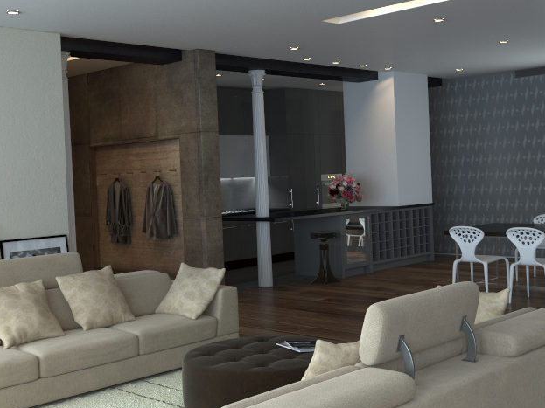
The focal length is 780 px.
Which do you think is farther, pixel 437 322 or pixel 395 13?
pixel 395 13

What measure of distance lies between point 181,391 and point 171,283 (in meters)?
1.43

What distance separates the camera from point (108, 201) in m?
10.4

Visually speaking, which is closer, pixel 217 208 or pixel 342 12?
pixel 342 12

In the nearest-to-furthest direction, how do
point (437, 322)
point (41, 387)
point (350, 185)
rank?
1. point (437, 322)
2. point (41, 387)
3. point (350, 185)

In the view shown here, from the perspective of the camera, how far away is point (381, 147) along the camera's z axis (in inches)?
471

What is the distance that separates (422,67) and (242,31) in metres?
4.34

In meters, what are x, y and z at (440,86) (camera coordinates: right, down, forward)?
(2.88, -2.01, 13.25)

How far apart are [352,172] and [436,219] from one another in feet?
6.72

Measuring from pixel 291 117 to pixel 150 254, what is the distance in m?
4.48

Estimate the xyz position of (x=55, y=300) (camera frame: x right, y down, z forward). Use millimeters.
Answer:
(-1635, 731, 5870)

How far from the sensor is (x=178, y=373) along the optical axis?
589 cm

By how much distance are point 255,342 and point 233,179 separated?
330 inches

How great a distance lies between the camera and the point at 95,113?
413 inches

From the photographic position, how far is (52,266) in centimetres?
598

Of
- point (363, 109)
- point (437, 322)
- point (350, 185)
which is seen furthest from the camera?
point (363, 109)

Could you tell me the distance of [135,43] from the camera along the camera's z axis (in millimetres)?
8438

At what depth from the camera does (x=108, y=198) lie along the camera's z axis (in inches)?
411

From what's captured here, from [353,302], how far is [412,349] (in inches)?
217

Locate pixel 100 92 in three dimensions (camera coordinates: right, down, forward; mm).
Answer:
(-2321, -1509, 10404)

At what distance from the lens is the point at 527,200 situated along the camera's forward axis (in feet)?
40.2

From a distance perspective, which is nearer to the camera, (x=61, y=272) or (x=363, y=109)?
(x=61, y=272)

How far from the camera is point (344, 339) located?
6.95 metres
